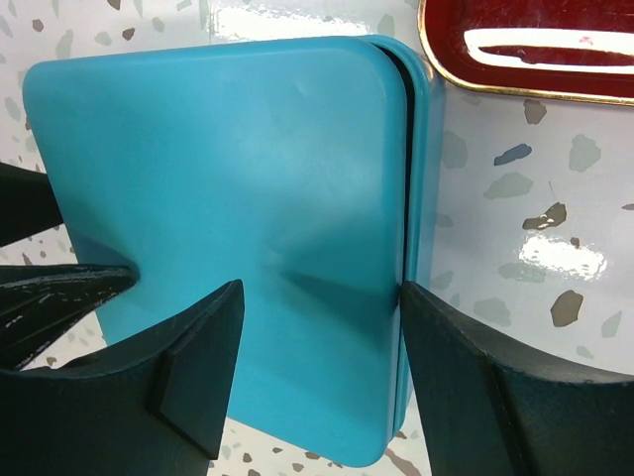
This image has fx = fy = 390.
The lid at column 218, row 198 has a depth from the camera of 16.1 cm.
Pixel column 194, row 27 is at a depth of 21.6 cm.
Taking depth into account, the lid at column 218, row 198 and pixel column 194, row 27 are 12.0 cm apart.
